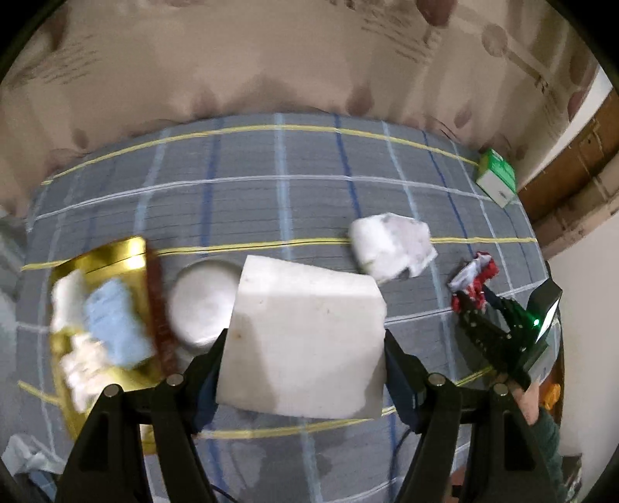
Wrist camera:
(1) Tell me how much more distant the spot at (x=265, y=209) is than the spot at (x=158, y=272). Roughly is fine. Say it as you would aloud.
Solution: Six centimetres
(2) If I'm looking through this camera, how far away is the spot at (x=184, y=366)? Roughly is fine. Say it as you would aloud.
Solution: Twenty-two centimetres
(3) what depth is the spot at (x=342, y=457) at
Roughly is fine. Say it as you would aloud.
Solution: Twenty centimetres
(4) Say how much deeper the spot at (x=435, y=199) sits than the spot at (x=217, y=380). Roughly is fine. Say it as you would aloud.
Solution: Twenty-eight centimetres
